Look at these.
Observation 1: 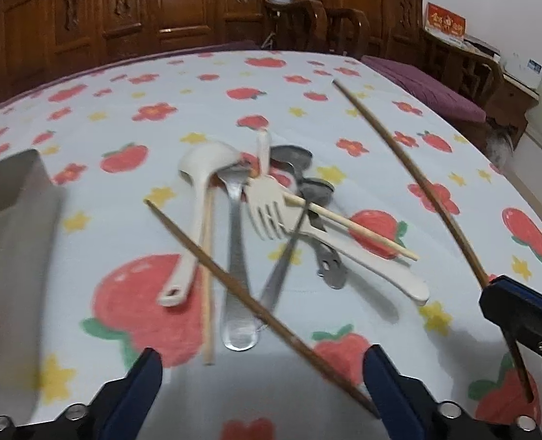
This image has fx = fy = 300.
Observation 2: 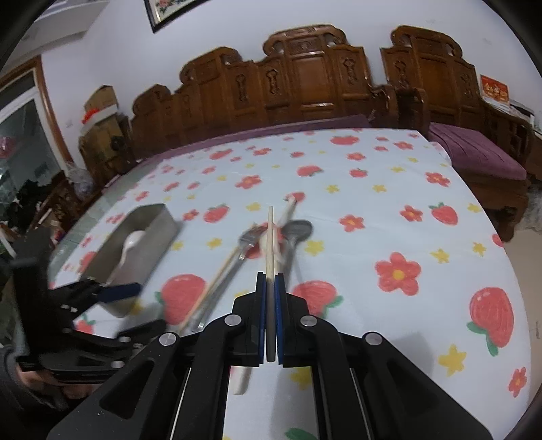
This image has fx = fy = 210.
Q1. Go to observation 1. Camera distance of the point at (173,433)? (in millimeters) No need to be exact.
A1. The depth of the point at (173,433) is 110 mm.

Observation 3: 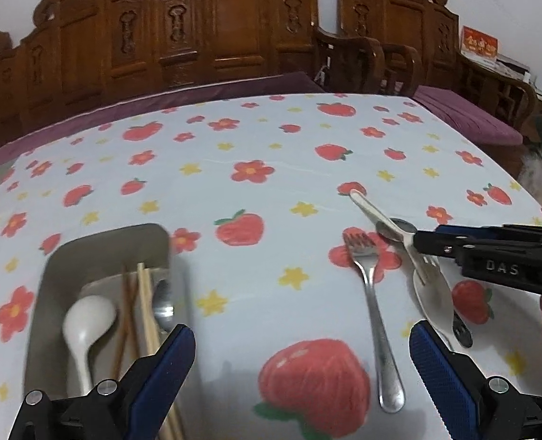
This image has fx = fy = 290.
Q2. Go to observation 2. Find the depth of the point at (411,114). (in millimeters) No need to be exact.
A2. By my estimate, the point at (411,114) is 616 mm from the camera.

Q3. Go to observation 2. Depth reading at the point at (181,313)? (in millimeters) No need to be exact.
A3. The point at (181,313) appears at a camera distance of 223 mm.

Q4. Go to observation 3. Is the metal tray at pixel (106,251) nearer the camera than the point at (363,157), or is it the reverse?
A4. Comparing the metal tray at pixel (106,251) with the point at (363,157), the nearer to the camera is the metal tray at pixel (106,251).

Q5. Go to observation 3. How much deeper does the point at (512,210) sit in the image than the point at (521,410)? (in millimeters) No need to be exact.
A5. The point at (512,210) is farther from the camera than the point at (521,410) by 280 mm.

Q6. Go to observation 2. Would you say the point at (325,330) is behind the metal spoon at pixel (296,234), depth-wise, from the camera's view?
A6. no

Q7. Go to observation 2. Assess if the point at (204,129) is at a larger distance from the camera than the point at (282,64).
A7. yes

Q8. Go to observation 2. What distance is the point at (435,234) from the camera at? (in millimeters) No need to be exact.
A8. Relative to the camera, the point at (435,234) sits at a depth of 212 mm.

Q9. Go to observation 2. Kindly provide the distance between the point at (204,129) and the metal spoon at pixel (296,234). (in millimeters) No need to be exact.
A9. The real-world distance between the point at (204,129) and the metal spoon at pixel (296,234) is approximately 1437 mm.

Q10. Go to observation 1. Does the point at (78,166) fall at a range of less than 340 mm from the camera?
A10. yes

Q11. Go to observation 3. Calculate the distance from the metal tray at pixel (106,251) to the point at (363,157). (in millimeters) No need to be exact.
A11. The distance of the metal tray at pixel (106,251) from the point at (363,157) is about 349 mm.

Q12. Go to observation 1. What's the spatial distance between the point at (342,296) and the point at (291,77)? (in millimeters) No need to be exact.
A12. Measured in 3D, the distance from the point at (342,296) to the point at (291,77) is 414 mm.

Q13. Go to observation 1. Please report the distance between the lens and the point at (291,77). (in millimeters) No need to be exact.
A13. The point at (291,77) is at a depth of 468 mm.

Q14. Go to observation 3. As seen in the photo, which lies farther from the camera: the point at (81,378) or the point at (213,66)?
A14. Looking at the point at (81,378) and the point at (213,66), the one further back is the point at (213,66).

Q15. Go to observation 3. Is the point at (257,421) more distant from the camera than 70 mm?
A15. yes

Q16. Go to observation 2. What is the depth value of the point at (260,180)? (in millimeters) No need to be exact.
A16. Looking through the camera, the point at (260,180) is about 420 mm away.

